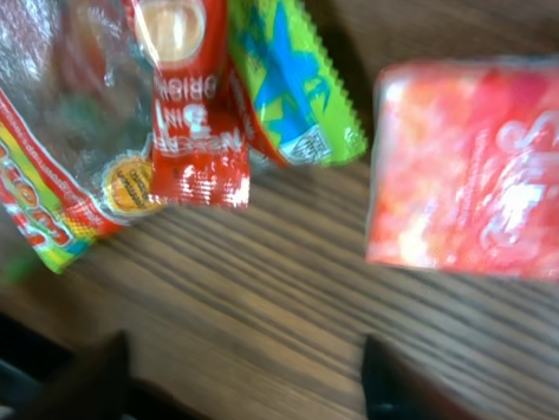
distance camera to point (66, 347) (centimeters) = 24
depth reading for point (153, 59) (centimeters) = 9
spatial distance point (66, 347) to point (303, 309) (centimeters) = 17
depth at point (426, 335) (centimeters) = 16
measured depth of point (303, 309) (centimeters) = 17
